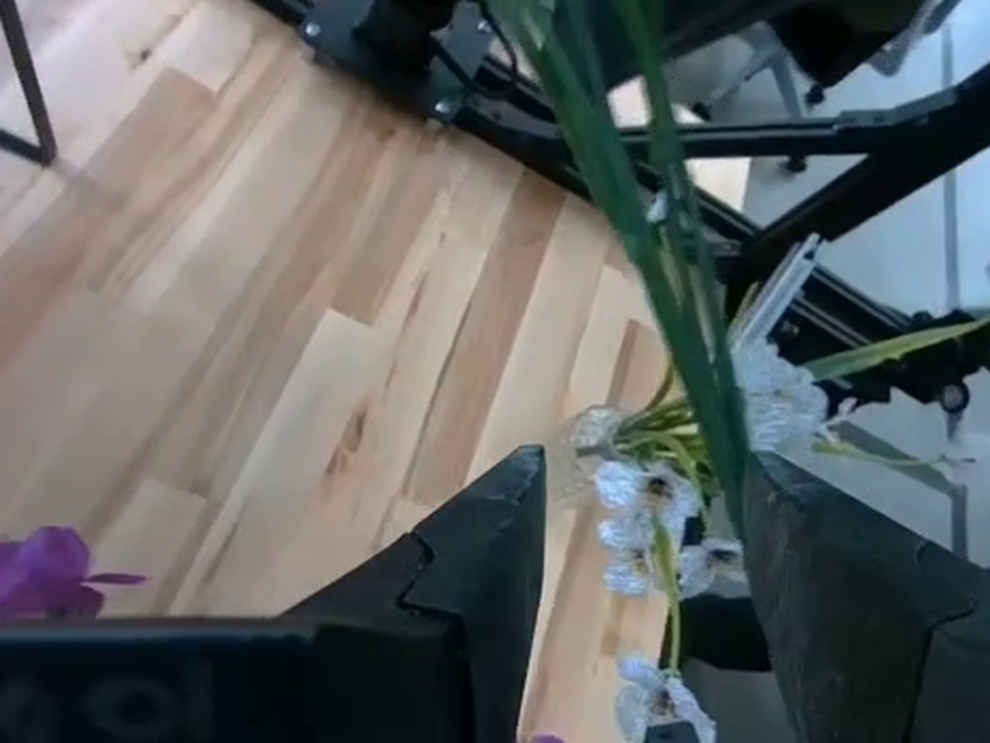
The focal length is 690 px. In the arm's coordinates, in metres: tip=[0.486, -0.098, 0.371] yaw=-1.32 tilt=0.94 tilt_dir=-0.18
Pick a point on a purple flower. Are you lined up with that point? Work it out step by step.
Purple flower: at (47, 565)
Spot straight below the gripper: (295, 651)
Gap right in the picture: about -0.091 m
Gap up in the picture: about -0.002 m
Picture right, in the arm's axes = (cos(yaw), sin(yaw)) = (cos(-1.32), sin(-1.32)) = (0.248, -0.969)
Picture up, in the arm's axes = (-sin(yaw), cos(yaw)) = (0.969, 0.248)
Move = gap right * picture right + gap up * picture up = -0.091 * (0.248, -0.969) + (-0.002) * (0.969, 0.248) = (-0.025, 0.088) m
Goal = tip + move = (0.486, -0.098) + (-0.025, 0.088) = (0.461, -0.010) m
Length of the move = sqrt((-0.025)^2 + 0.088^2) = 0.091 m
Lined up (within 0.02 m)? 0.091 >= 0.02, so no
